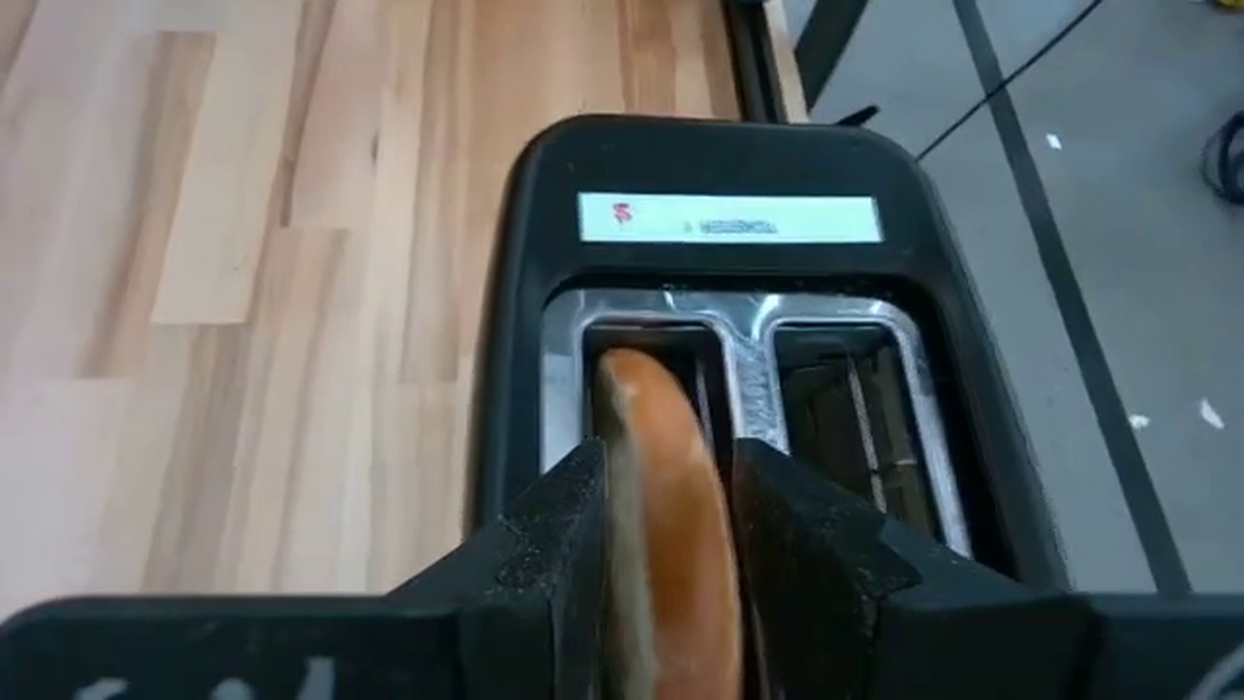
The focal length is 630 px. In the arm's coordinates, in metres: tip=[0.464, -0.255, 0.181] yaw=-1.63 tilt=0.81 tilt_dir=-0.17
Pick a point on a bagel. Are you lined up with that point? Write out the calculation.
Bagel: pixel (667, 510)
Spot straight below the gripper: (672, 468)
Gap right in the image ≈ -0.001 m
Gap up in the image ≈ -0.008 m
Image right, in the arm's axes = (cos(yaw), sin(yaw)) = (cos(-1.63), sin(-1.63)) = (-0.059, -0.998)
Image up, in the arm's axes = (-sin(yaw), cos(yaw)) = (0.998, -0.059)
Move = gap right * image right + gap up * image up = -0.001 * (-0.059, -0.998) + (-0.008) * (0.998, -0.059) = (-0.008, 0.001) m
Target = tip + move = (0.464, -0.255) + (-0.008, 0.001) = (0.456, -0.254) m
Length of the move = sqrt((-0.008)^2 + 0.001^2) = 0.008 m
Lined up (within 0.02 m)? 0.008 < 0.02, so yes
